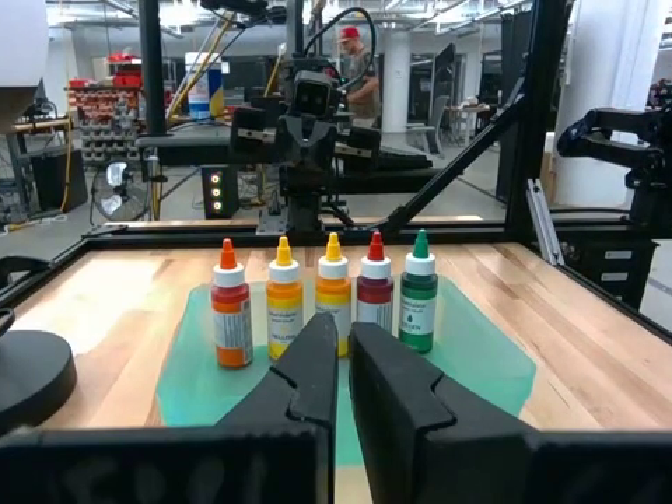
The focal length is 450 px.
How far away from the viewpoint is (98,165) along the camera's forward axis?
4097 mm

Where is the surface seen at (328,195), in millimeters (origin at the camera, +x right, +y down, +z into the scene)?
(-16, -103, 828)

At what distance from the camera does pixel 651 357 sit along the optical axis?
0.483 m

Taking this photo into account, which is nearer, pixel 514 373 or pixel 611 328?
pixel 514 373

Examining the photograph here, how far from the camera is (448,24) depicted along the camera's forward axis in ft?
14.731

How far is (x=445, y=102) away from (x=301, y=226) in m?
4.239

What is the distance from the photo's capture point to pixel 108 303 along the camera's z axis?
57.9 centimetres

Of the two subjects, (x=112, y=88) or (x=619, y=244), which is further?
(x=112, y=88)

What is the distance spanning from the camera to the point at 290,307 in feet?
1.439

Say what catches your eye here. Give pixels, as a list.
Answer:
- tray [343,363]

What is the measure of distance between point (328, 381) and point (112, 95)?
4645 millimetres

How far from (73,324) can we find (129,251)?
0.781 feet

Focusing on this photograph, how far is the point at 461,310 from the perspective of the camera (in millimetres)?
446

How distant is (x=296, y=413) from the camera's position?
0.061 metres

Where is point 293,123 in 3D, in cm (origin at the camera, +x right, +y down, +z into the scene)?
(-6.4, -18.8, 66.6)

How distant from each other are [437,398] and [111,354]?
0.489 m

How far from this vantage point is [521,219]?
2.702ft

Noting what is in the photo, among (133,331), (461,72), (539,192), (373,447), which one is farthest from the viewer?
(461,72)
